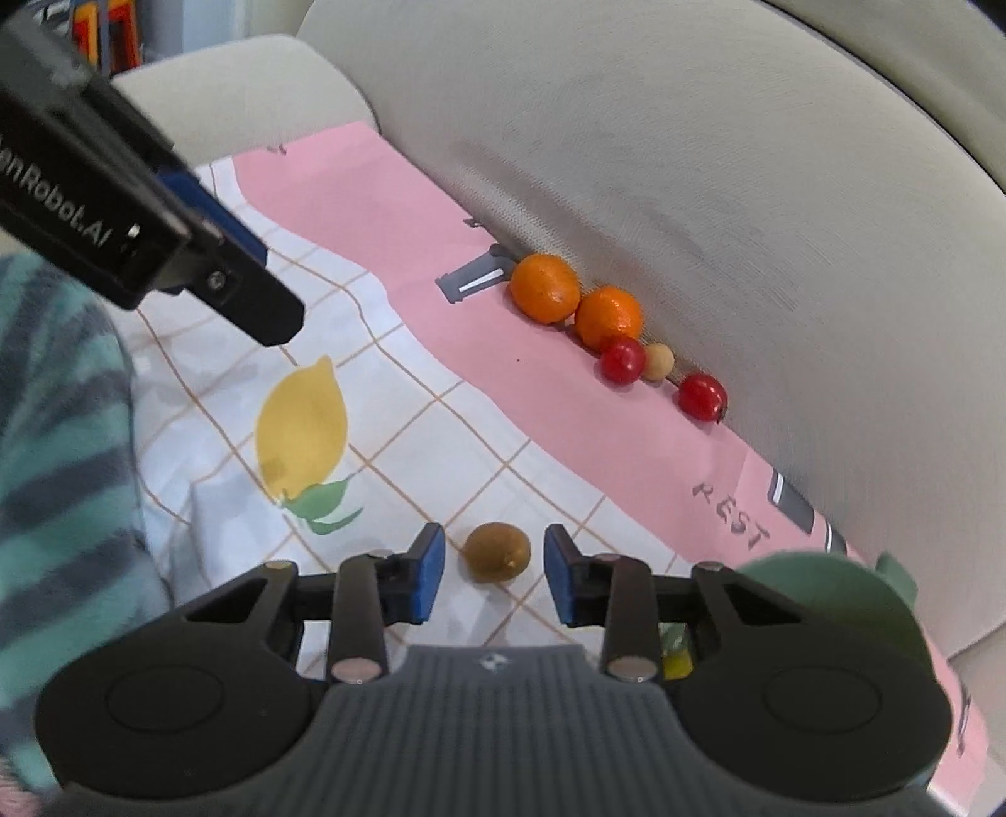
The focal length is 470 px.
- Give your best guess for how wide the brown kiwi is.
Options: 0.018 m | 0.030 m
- 0.030 m
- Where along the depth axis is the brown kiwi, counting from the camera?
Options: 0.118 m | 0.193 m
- 0.193 m
